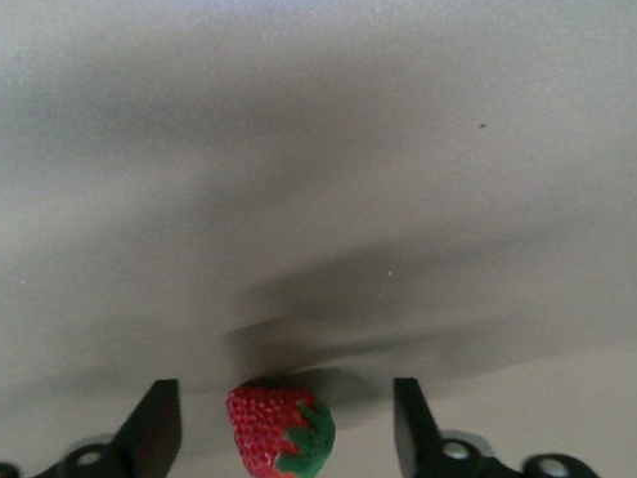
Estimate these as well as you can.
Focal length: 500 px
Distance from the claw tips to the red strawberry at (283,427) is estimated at 1 centimeter.
